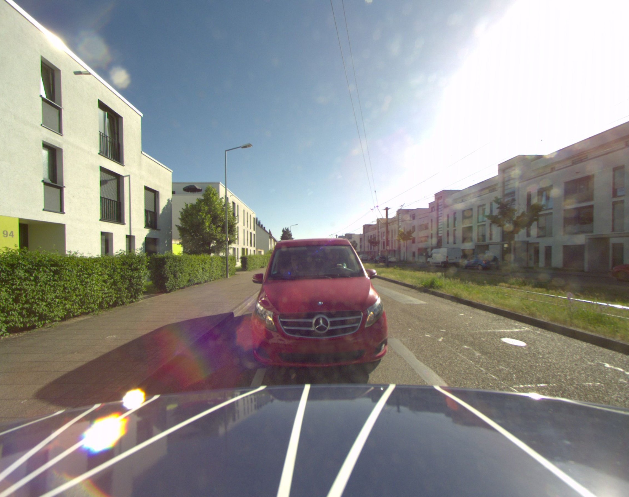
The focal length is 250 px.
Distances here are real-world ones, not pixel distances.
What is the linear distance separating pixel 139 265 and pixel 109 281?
1052 millimetres

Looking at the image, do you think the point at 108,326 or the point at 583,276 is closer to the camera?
the point at 108,326

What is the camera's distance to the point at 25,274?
447 centimetres

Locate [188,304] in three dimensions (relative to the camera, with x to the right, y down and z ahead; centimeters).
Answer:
(-417, 184, 810)

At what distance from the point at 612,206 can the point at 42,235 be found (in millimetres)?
36912

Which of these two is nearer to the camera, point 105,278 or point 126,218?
point 105,278

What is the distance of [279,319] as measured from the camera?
312 centimetres

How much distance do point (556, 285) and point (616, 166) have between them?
17.0 m

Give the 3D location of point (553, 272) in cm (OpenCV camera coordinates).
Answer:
(1916, 202, 2064)

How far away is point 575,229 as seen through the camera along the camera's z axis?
2444 centimetres

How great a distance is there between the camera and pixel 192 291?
35.1 ft

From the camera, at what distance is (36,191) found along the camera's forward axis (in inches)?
319

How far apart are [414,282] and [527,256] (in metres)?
23.6

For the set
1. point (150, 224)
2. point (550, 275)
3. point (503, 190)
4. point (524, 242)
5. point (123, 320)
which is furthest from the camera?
point (503, 190)

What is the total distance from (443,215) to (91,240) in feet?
160

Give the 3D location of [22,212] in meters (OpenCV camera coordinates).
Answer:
(-9.15, -1.11, 7.66)

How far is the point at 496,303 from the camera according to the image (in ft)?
23.0

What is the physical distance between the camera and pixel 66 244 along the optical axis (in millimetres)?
9055

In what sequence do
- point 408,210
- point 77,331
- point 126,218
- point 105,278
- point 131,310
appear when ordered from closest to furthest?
point 77,331
point 105,278
point 131,310
point 126,218
point 408,210

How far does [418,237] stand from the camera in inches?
2334

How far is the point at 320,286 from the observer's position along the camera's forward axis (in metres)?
3.86

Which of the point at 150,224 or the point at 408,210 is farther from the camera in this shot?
the point at 408,210

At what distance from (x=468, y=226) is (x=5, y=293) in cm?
4609
